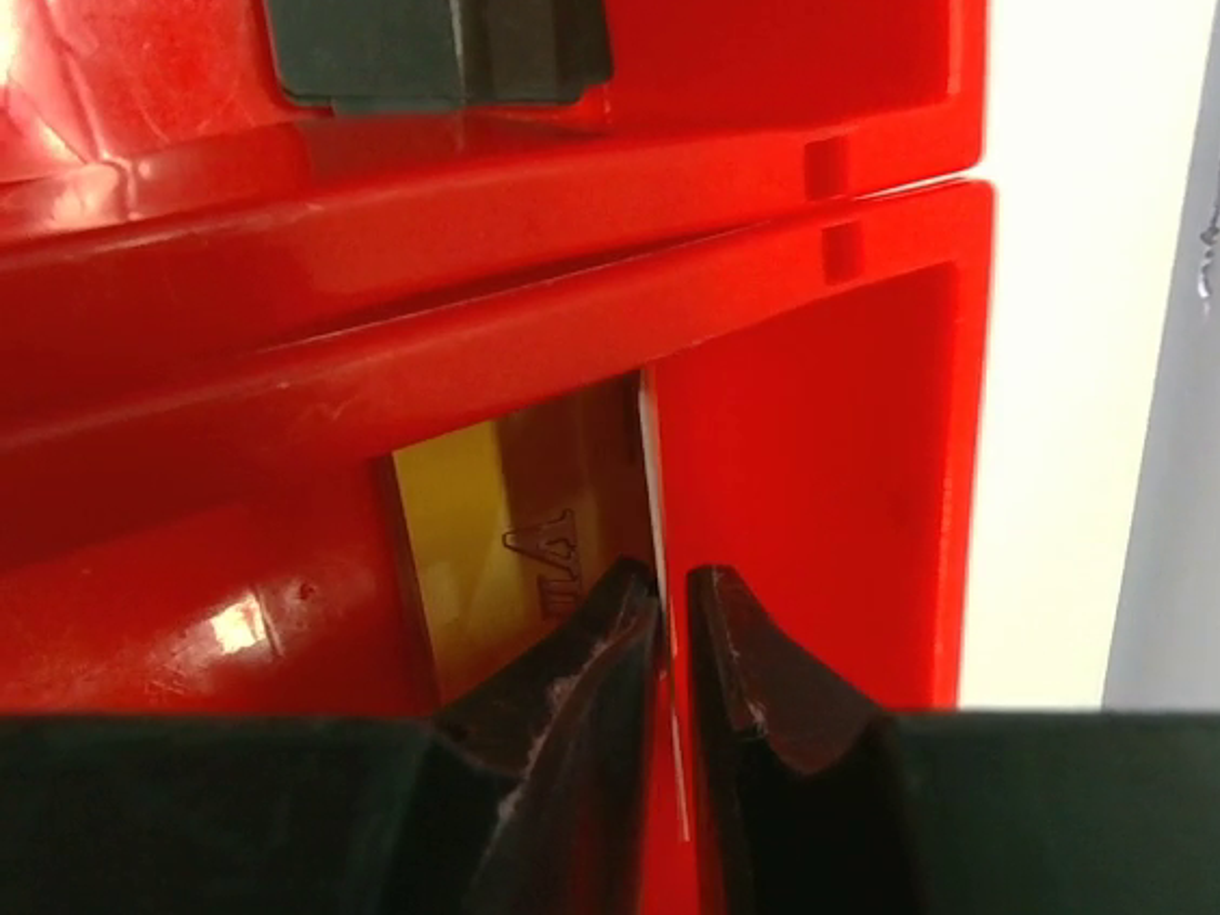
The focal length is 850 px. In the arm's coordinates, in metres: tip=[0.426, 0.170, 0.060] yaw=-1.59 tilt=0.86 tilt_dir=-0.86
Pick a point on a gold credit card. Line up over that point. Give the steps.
Gold credit card: at (520, 539)
Spot straight below the gripper: (587, 527)
Error right in the image ≈ -0.014 m
Error up in the image ≈ 0.001 m
Image right, in the arm's axes = (cos(yaw), sin(yaw)) = (cos(-1.59), sin(-1.59)) = (-0.019, -1.000)
Image up, in the arm's axes = (-sin(yaw), cos(yaw)) = (1.000, -0.019)
Move = error right * image right + error up * image up = -0.014 * (-0.019, -1.000) + 0.001 * (1.000, -0.019) = (0.001, 0.014) m
Target = tip + move = (0.426, 0.170) + (0.001, 0.014) = (0.427, 0.184) m
Length of the move = sqrt(0.001^2 + 0.014^2) = 0.014 m
Lined up to begin with (within 0.02 m)? 0.014 < 0.02, so yes
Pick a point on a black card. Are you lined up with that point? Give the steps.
Black card: at (433, 29)
Spot straight below the gripper: (587, 527)
Error right in the image ≈ -0.018 m
Error up in the image ≈ 0.089 m
Image right, in the arm's axes = (cos(yaw), sin(yaw)) = (cos(-1.59), sin(-1.59)) = (-0.019, -1.000)
Image up, in the arm's axes = (-sin(yaw), cos(yaw)) = (1.000, -0.019)
Move = error right * image right + error up * image up = -0.018 * (-0.019, -1.000) + 0.089 * (1.000, -0.019) = (0.089, 0.016) m
Target = tip + move = (0.426, 0.170) + (0.089, 0.016) = (0.515, 0.186) m
Length of the move = sqrt(0.089^2 + 0.016^2) = 0.090 m
Lined up (within 0.02 m)? 0.090 >= 0.02, so no
